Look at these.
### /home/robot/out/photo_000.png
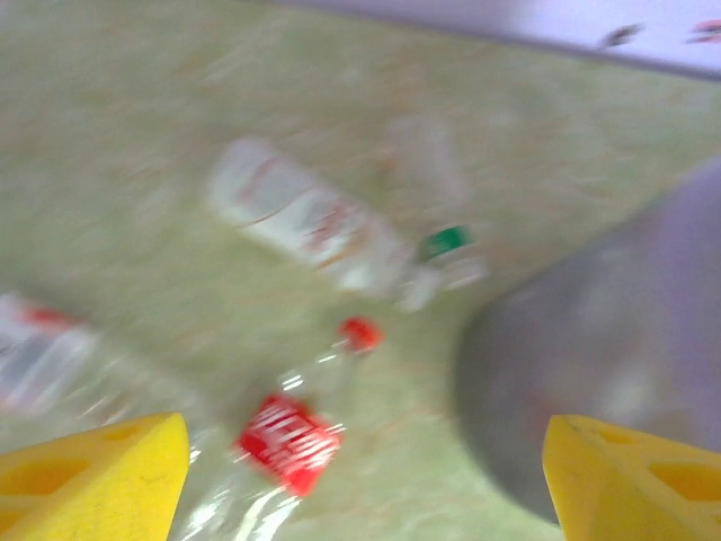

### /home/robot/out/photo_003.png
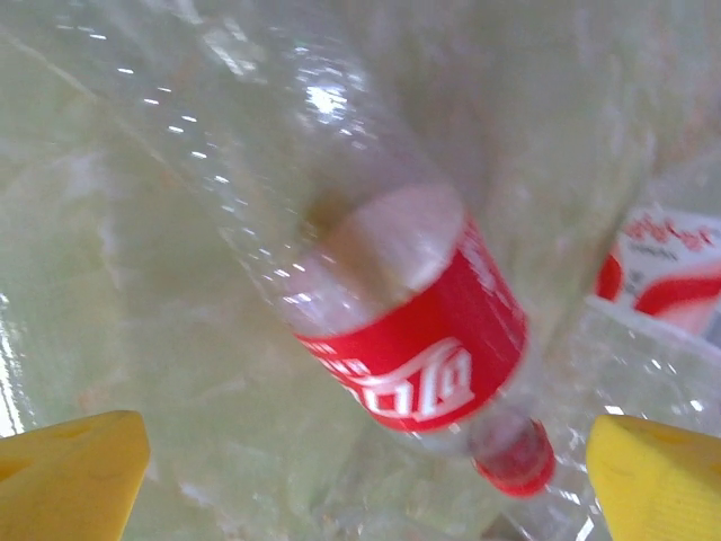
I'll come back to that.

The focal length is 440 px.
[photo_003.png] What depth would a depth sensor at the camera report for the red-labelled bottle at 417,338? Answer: 10.9 centimeters
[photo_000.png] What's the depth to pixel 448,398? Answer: 38.9 centimeters
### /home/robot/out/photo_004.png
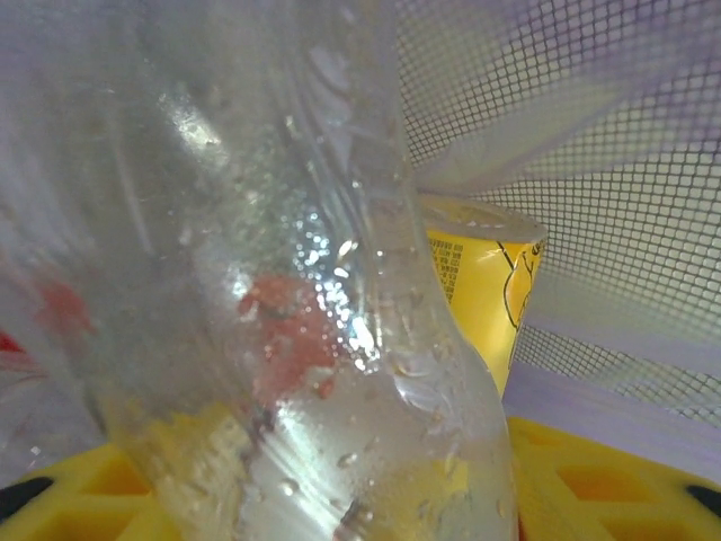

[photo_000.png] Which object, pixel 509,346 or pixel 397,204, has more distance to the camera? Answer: pixel 397,204
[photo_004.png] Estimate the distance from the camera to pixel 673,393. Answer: 33.4 centimeters
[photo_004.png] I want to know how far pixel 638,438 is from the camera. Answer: 32.2 centimeters
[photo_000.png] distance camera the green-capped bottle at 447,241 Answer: 39.0 centimeters
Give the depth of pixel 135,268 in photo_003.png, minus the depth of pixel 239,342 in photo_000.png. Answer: -22.4 centimeters
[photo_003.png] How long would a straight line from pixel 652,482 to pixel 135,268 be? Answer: 13.7 centimeters
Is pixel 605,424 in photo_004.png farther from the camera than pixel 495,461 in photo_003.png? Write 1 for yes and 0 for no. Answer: 1
